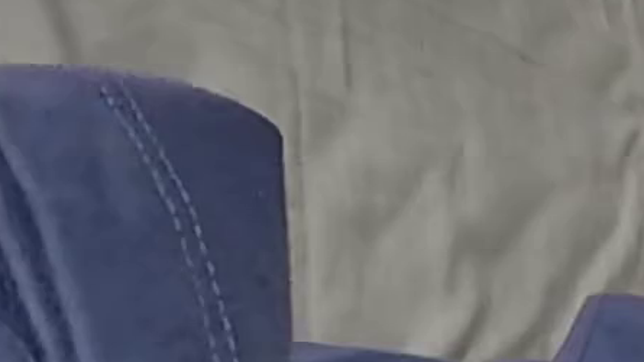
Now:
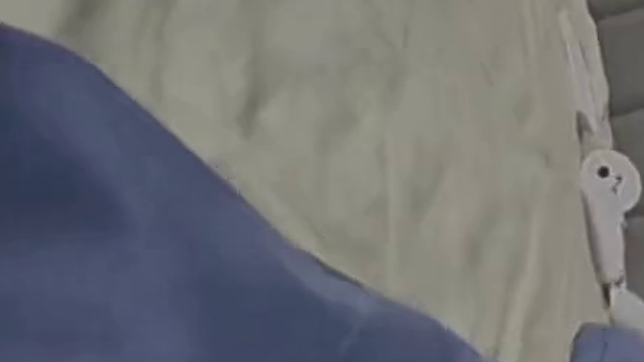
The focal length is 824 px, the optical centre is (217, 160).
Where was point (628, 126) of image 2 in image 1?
out of view
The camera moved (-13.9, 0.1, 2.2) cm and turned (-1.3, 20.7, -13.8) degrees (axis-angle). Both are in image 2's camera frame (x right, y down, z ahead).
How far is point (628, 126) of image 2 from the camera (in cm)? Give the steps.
Same point in image 1: out of view, so can't triangulate
Estimated depth ≈ 105.7 cm
